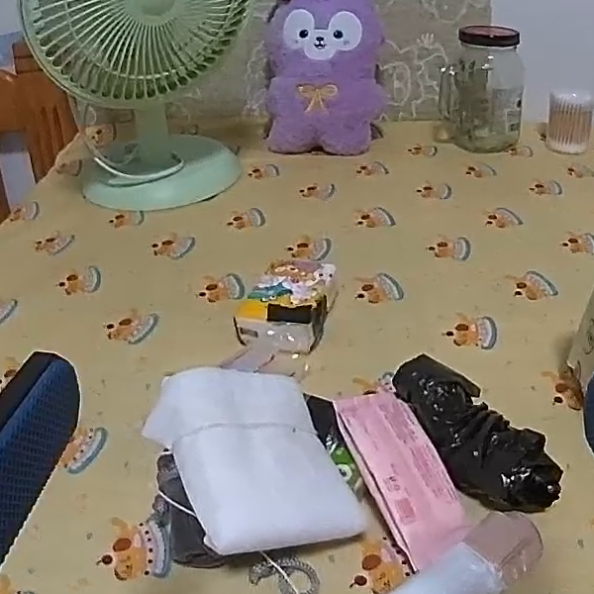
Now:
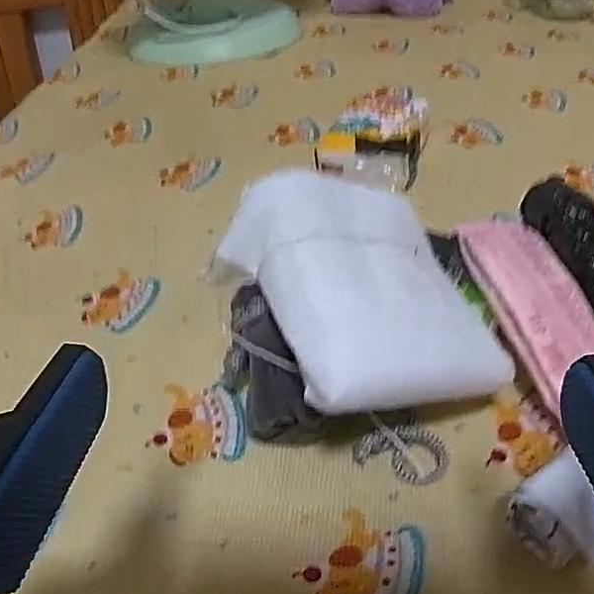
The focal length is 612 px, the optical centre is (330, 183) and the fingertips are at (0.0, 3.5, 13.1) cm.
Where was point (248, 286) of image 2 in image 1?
[167, 455]
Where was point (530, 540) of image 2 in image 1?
out of view
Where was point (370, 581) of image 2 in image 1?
out of view
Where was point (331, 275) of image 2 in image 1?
[223, 457]
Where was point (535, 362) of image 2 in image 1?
[389, 513]
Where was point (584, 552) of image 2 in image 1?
out of view
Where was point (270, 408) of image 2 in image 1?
[186, 543]
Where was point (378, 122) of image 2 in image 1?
[290, 288]
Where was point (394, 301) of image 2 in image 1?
[270, 476]
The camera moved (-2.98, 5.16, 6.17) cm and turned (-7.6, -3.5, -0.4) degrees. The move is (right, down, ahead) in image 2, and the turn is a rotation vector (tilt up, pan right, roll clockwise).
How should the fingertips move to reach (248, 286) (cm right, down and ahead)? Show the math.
Match in image 1: (167, 455)
Lens distortion: too large to triangulate
Depth ≈ 21.3 cm
Right of the camera = (x − centre x) × depth ÷ focal length = (248 − 330) × 21.3 ÷ 612 = -2.9 cm
Down from the camera = (y − centre y) × depth ÷ focal length = (286 − 183) × 21.3 ÷ 612 = 3.6 cm
Offset = (right, down, depth) − fingertips = (-2.9, 3.6, 21.3) − (0.0, 3.5, 13.1) = (-2.9, 0.1, 8.2) cm
Between the fingers? no
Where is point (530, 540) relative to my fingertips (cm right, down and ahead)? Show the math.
Match in image 1: out of view, so can't triangulate
Depth ≈ 15.2 cm
Right of the camera ≈ 5.9 cm
Down from the camera ≈ 10.6 cm
Offset = (right, down, depth) − fingertips = (5.9, 10.6, 15.2) − (0.0, 3.5, 13.1) = (5.9, 7.1, 2.1) cm
Between the fingers? no
